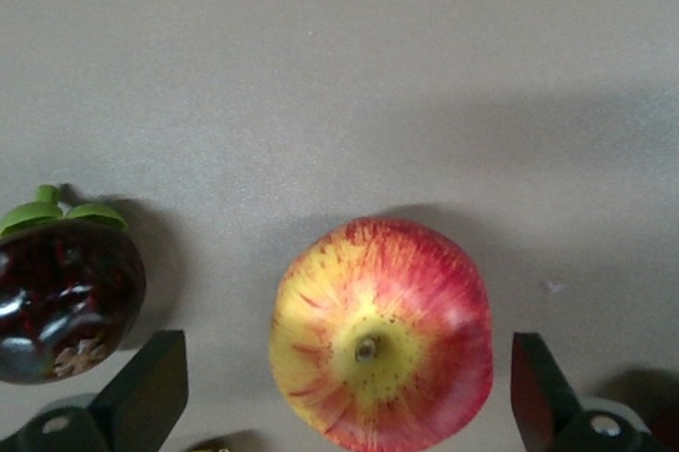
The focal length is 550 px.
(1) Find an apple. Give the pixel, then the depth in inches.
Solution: <383, 335>, 6.4 inches
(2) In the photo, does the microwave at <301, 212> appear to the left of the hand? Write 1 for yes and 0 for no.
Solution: The camera can't see the microwave from here.
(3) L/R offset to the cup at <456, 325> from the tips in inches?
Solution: No cup in view, so I can't say.
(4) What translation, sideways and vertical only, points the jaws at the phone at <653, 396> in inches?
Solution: I'd need a view that shows the phone, and this one doesn't.
